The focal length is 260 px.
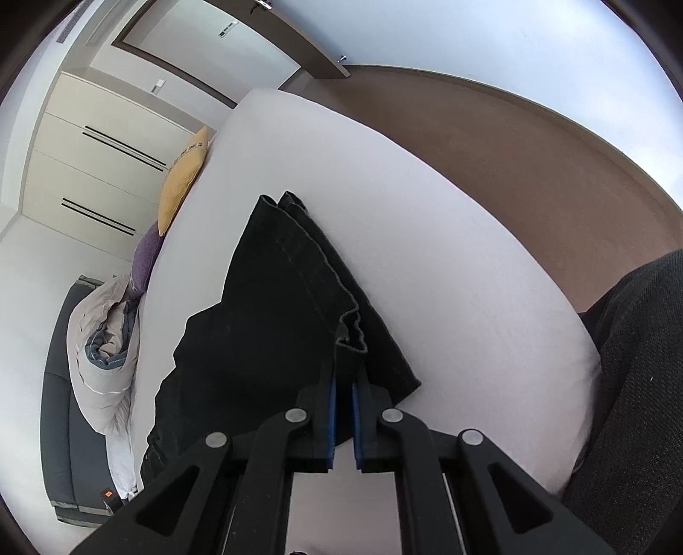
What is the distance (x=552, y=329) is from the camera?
88 millimetres

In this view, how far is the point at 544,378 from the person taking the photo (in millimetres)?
84

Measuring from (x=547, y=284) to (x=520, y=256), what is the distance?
0.02 meters

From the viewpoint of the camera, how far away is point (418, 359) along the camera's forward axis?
0.420 ft

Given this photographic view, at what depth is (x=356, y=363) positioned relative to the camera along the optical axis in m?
0.11

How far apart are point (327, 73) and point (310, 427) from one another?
2774 millimetres

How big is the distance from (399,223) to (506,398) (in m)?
0.12

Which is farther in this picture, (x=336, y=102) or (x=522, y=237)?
(x=336, y=102)

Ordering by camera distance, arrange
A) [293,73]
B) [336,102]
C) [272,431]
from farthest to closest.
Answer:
1. [293,73]
2. [336,102]
3. [272,431]

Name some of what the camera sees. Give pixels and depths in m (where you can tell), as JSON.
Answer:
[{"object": "bunched pale duvet", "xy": [103, 354]}, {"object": "purple pillow", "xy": [147, 256], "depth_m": 0.971}, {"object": "yellow pillow", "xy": [182, 183], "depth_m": 0.887}]

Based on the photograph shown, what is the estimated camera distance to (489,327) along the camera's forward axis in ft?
0.36

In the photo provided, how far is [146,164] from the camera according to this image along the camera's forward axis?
6.177ft

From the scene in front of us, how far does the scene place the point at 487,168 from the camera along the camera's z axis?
71.8 cm

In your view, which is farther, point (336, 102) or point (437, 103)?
point (336, 102)

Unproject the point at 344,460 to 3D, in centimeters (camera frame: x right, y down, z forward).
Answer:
(0.1, 9.4, 12.4)

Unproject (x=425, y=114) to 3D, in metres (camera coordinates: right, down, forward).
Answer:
(0.387, -0.826, 0.972)

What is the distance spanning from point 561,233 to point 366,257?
2.267ft

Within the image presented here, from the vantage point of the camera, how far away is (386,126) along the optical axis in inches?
44.40
